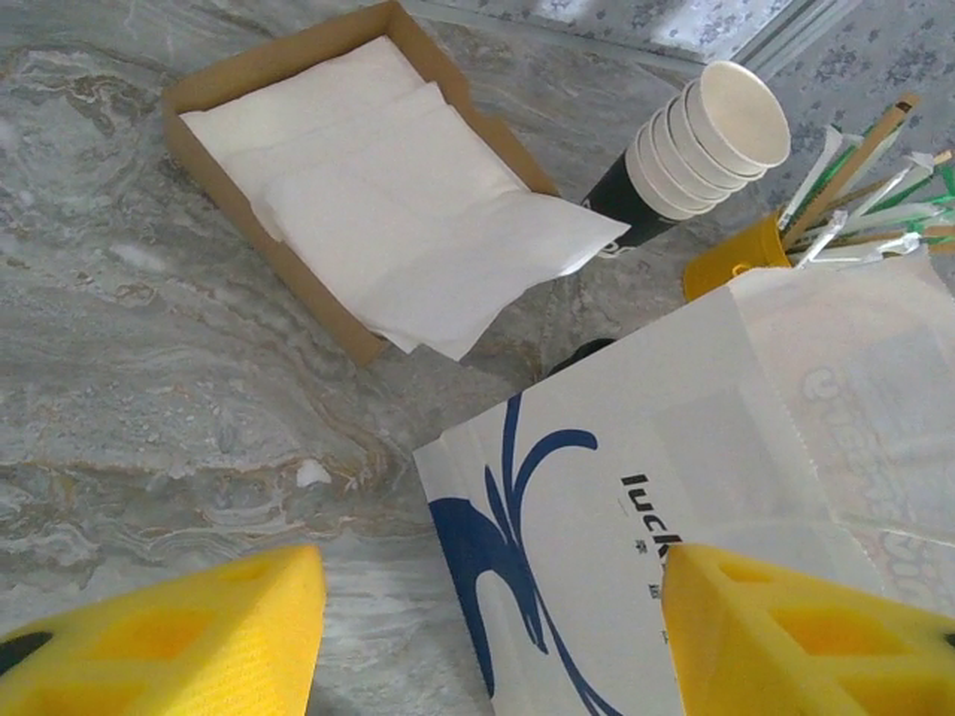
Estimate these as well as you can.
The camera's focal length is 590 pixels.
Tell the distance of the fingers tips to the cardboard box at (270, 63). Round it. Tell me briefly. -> From the end effector fingertips to the cardboard box at (270, 63) it is 44 centimeters.
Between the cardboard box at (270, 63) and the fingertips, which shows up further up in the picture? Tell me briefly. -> The cardboard box at (270, 63) is further up in the picture.
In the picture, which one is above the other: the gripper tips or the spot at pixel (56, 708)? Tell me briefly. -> The gripper tips appear above the spot at pixel (56, 708) in the picture.
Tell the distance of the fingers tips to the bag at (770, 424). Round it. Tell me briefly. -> From the end effector fingertips to the bag at (770, 424) it is 11 centimeters.
